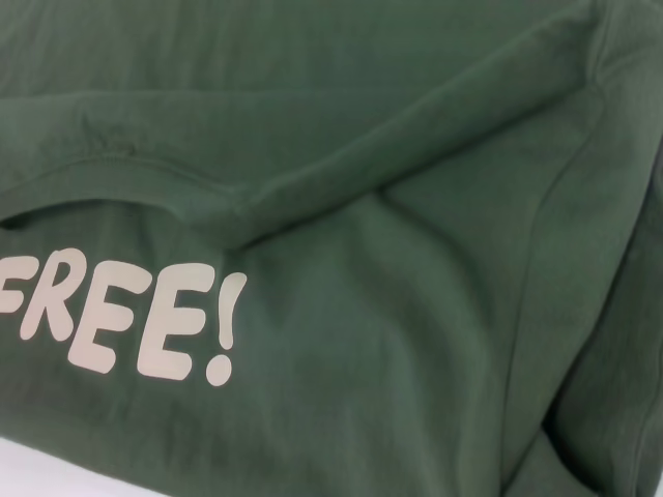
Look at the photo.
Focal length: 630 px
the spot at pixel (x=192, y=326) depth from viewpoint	28.6 cm
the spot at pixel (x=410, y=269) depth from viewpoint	24.8 cm
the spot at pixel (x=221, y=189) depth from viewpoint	30.9 cm
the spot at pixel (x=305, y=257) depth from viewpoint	27.3 cm
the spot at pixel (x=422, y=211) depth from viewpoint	25.6 cm
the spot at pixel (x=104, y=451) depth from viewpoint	28.2 cm
